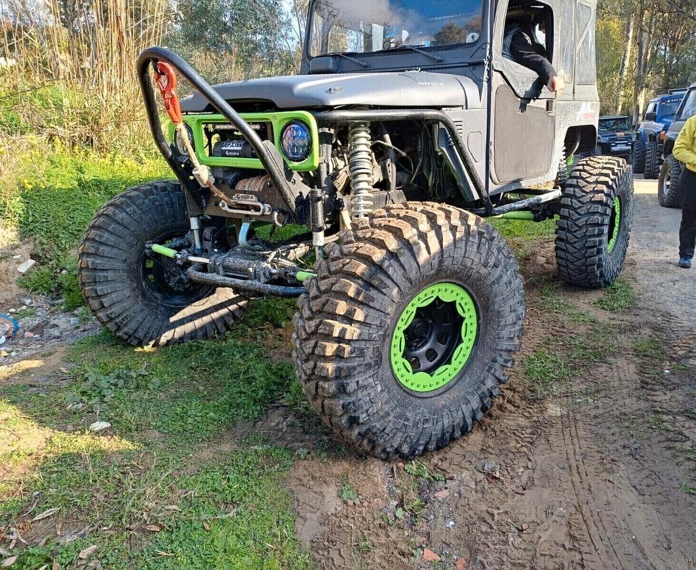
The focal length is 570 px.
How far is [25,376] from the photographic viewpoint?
371 centimetres

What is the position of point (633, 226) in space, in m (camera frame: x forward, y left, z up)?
(8.02, -3.99, 0.82)

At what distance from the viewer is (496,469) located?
276cm

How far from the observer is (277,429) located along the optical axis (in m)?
3.08

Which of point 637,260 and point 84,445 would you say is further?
point 637,260

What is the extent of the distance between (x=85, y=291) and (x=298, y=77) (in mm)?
2001

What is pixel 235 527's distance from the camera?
2.36 meters

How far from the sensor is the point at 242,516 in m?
2.42

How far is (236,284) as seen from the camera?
10.5ft

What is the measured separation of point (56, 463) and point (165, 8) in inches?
237

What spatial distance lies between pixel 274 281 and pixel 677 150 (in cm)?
484

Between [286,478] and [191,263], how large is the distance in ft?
5.57

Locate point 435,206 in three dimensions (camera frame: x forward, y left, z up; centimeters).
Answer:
(293, -45, 40)

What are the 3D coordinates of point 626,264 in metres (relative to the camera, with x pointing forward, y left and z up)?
(6.07, -2.95, 0.21)

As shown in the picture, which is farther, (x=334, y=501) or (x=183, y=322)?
(x=183, y=322)

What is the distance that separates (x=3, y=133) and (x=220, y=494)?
5589 mm

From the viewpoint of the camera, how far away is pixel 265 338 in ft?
14.1

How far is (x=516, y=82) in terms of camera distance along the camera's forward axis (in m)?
3.85

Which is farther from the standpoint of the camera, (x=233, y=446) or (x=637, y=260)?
(x=637, y=260)

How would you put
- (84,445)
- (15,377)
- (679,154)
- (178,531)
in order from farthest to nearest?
(679,154), (15,377), (84,445), (178,531)

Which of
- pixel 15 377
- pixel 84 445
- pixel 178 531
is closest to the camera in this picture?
pixel 178 531

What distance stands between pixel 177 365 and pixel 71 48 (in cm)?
499

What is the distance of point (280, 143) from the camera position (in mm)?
2918
